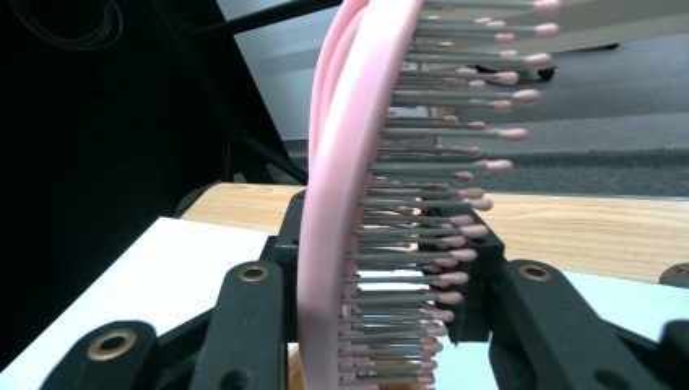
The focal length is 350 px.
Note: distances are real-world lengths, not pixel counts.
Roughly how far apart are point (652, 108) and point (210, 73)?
1581 millimetres

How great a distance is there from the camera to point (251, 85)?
52.39 inches

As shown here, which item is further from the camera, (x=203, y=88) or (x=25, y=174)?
(x=203, y=88)

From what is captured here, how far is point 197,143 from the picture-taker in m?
1.500

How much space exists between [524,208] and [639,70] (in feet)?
5.169

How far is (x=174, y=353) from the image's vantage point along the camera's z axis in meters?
0.064

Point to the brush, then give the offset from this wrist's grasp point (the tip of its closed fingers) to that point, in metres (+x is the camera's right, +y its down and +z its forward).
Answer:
(342,202), offset (-0.009, -0.005, -0.051)

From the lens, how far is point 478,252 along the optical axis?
7.6 centimetres

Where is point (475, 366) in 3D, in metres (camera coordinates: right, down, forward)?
(0.081, 0.105, 0.215)

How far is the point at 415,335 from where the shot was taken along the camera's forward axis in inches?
3.18

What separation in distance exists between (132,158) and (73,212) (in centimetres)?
26.6

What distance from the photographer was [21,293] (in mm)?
1012

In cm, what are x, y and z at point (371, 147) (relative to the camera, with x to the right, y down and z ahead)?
(0.5, -0.8, 6.0)

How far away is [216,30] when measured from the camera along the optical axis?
1.135 metres

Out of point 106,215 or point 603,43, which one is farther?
point 106,215

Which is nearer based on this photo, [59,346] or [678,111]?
[59,346]

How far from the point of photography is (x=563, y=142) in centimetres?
125.0

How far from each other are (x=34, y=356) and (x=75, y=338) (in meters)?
0.042
